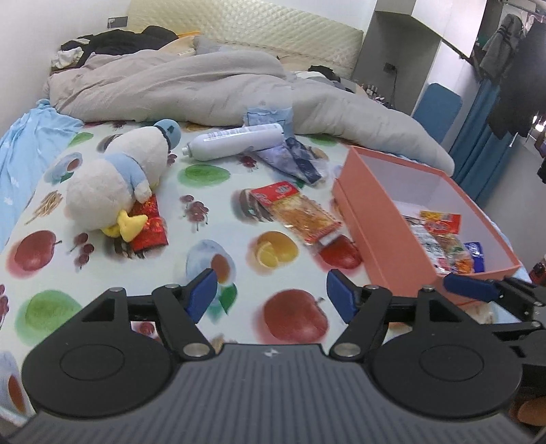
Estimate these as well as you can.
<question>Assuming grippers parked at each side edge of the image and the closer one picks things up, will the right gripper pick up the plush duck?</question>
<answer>No</answer>
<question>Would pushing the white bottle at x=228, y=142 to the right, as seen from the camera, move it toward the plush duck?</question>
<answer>No</answer>
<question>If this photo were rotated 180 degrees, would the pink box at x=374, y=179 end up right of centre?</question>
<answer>No</answer>
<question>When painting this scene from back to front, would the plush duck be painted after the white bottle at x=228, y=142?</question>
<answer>Yes</answer>
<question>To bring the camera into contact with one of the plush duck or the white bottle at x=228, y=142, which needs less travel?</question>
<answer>The plush duck</answer>
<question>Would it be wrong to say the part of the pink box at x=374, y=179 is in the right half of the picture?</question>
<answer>No</answer>
